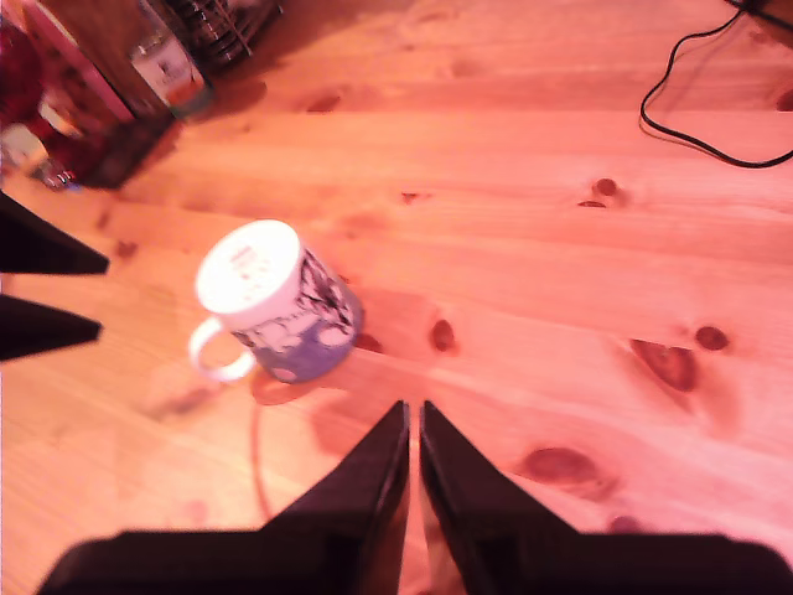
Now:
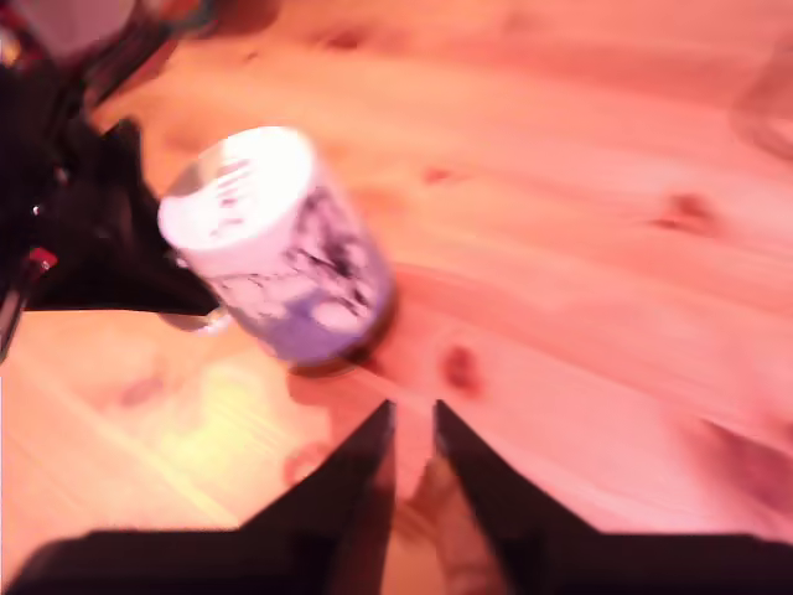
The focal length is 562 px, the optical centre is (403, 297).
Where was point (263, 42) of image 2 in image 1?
[255, 116]
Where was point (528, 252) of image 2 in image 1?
[487, 242]
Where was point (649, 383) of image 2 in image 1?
[588, 321]
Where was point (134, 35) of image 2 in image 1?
[144, 126]
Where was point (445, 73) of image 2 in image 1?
[407, 118]
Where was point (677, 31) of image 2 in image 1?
[586, 58]
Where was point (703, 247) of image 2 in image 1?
[619, 216]
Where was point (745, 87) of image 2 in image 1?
[641, 92]
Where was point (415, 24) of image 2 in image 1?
[378, 83]
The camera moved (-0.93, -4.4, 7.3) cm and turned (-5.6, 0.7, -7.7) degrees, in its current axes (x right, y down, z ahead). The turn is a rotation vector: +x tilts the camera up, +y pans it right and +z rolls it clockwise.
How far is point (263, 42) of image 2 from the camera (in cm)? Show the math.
Same point in image 1: (255, 116)
Lens distortion: small
With the camera's turn undone = (255, 116) rotated by (5.6, -0.7, 7.7) degrees = (272, 33)
Shift in x = 272 - 263 = 9 px, too small to triangulate
Depth ≈ 52.0 cm
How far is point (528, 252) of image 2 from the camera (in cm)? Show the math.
Same point in image 1: (487, 242)
Lens distortion: small
With the camera's turn undone = (487, 242) rotated by (5.6, -0.7, 7.7) degrees = (491, 198)
Shift in y = 198 - 252 = -54 px
Pixels from centre = 198 - 297 = -99 px
Depth = (focal length · move down - pixels from centre · move ahead) / shift = (562 · (-4.4) - (-99) · 7.3) / (-54) = (-2472.8 - (-722.7)) / (-54) = -1750.1 / (-54) = 32.4 cm
